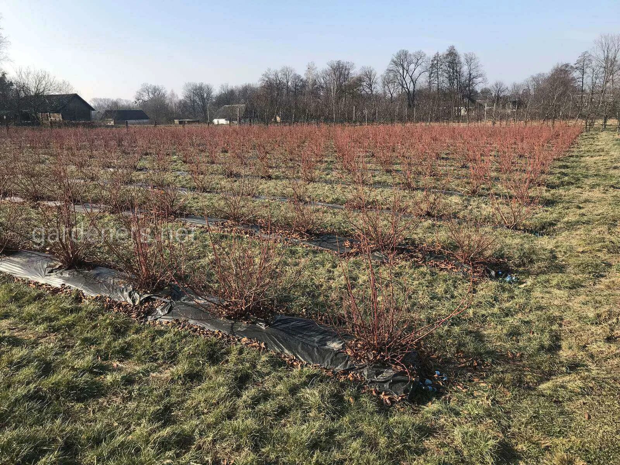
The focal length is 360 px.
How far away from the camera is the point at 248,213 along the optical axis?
19.5 ft

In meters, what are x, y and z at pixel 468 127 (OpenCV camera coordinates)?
(7.96, -5.26, 18.14)

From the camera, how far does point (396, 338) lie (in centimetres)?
257

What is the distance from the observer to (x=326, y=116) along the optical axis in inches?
1133

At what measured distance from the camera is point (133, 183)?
8.81m

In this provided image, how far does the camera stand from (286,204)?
6773mm

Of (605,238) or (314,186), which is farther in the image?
(314,186)

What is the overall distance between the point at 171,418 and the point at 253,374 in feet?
1.95

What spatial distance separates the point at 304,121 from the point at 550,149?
17814 mm

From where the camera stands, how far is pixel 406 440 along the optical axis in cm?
208

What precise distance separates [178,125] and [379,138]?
23832mm

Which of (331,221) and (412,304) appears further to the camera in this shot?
(331,221)

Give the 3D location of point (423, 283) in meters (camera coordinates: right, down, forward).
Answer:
(1.24, 0.56, 3.96)

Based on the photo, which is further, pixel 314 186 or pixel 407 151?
pixel 407 151

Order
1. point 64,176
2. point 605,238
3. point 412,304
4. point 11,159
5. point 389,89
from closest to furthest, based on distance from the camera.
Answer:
point 412,304, point 605,238, point 64,176, point 11,159, point 389,89

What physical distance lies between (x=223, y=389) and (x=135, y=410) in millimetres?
527

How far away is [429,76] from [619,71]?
25.3 meters

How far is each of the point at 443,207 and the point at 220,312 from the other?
482 centimetres

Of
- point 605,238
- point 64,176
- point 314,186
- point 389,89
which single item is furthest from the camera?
point 389,89

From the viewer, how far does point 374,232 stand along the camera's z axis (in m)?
4.75

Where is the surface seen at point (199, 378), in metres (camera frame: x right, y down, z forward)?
(-0.77, 1.02, 2.53)

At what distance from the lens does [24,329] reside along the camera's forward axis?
3.04 meters

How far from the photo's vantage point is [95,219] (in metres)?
5.75
